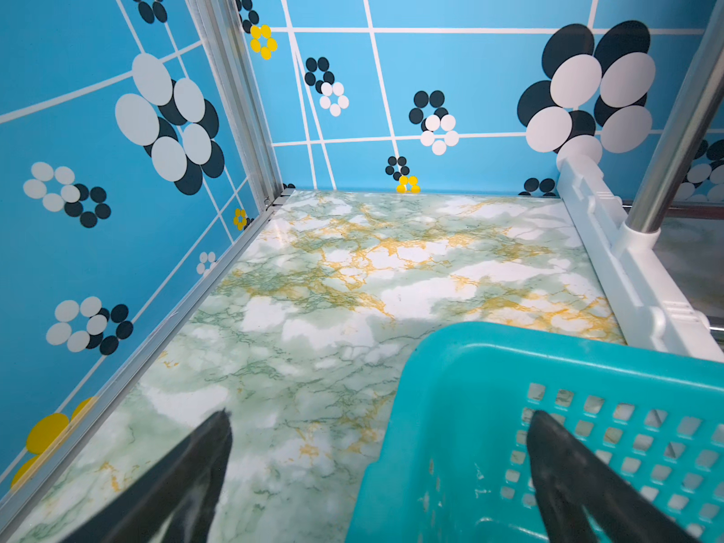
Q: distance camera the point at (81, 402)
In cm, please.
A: Somewhere near 29.4 centimetres.
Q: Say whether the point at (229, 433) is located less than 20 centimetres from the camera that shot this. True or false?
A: True
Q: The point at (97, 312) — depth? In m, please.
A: Roughly 0.299 metres from the viewpoint.
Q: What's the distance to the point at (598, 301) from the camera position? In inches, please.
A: The point at (598, 301) sits about 10.5 inches away.
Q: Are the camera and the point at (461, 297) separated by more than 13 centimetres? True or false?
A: True
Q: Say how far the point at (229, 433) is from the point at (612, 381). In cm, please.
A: I get 13.9 centimetres.
